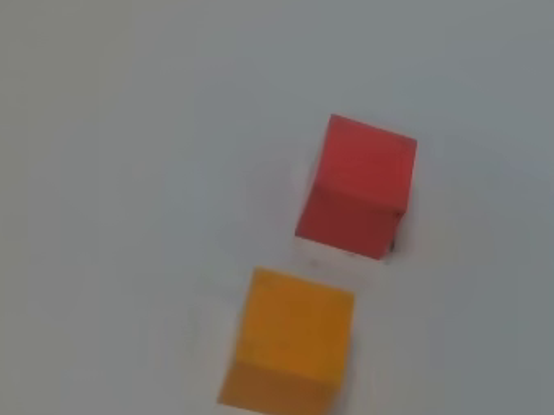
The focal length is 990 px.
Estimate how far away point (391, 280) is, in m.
0.431
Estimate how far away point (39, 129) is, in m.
0.427
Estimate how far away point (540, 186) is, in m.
0.489
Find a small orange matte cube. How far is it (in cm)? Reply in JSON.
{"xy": [295, 329], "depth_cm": 35.6}
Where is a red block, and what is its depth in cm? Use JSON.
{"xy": [357, 205], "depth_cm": 40.5}
